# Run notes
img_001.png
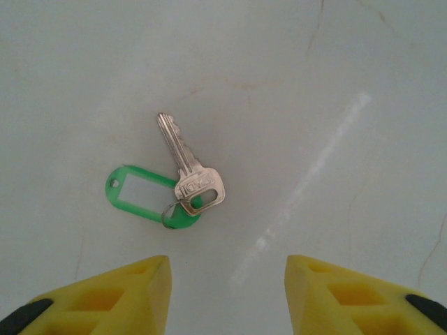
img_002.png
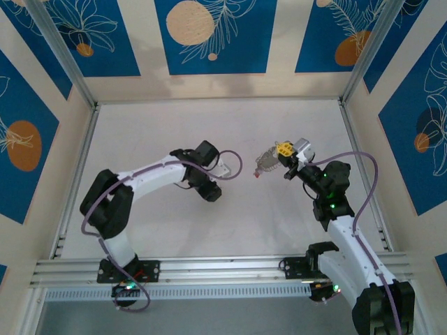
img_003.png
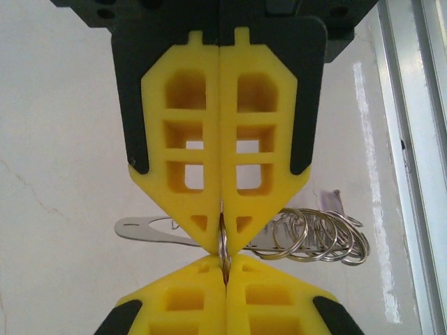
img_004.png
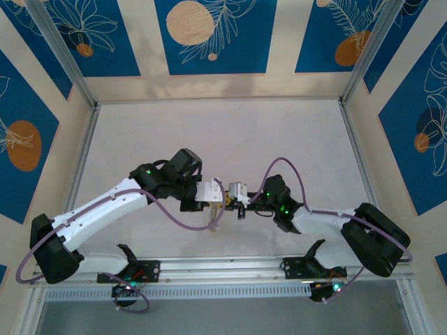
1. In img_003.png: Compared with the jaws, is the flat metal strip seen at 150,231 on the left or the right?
Left
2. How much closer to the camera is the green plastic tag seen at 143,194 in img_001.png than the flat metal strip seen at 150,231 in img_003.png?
14.3cm
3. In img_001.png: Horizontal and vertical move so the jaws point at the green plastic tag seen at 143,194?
Left 4.2cm / up 0.1cm
